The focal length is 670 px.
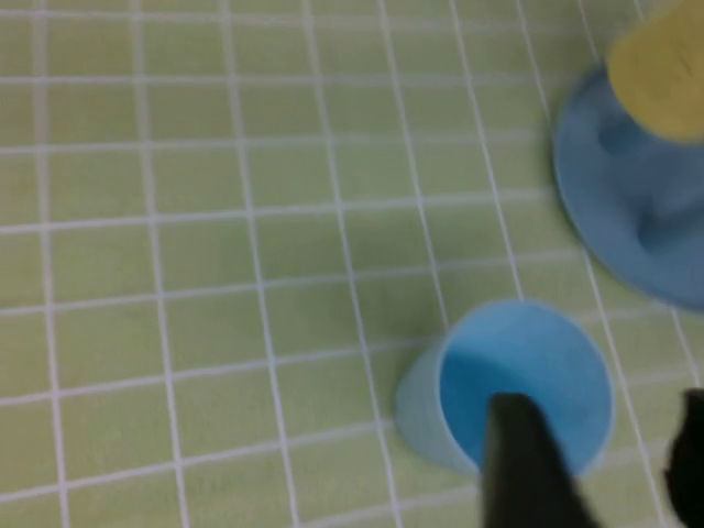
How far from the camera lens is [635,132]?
0.461 metres

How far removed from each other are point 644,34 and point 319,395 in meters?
0.262

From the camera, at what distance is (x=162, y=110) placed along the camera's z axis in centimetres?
39.8

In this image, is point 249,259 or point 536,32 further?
point 536,32

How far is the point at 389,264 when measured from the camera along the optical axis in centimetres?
39.9

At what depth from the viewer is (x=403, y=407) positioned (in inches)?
13.75

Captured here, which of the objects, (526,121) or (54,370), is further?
(526,121)

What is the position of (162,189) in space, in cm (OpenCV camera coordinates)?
(-10.9, -4.5, 38.0)

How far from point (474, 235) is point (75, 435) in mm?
252

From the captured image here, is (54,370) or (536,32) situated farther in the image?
(536,32)

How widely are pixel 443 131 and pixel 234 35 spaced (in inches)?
5.83

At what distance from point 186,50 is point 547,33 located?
261mm

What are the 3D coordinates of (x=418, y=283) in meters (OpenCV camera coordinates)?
(0.038, 0.008, 0.399)

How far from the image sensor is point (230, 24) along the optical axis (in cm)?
43.2

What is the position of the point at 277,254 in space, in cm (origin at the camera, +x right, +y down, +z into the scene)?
(-4.4, -0.8, 38.3)

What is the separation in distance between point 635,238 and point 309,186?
217 millimetres

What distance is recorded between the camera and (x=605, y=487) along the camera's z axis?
387mm

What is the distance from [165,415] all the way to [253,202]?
0.129m

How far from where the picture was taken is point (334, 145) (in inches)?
16.48

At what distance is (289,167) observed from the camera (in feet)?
1.330

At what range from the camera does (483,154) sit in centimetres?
44.4
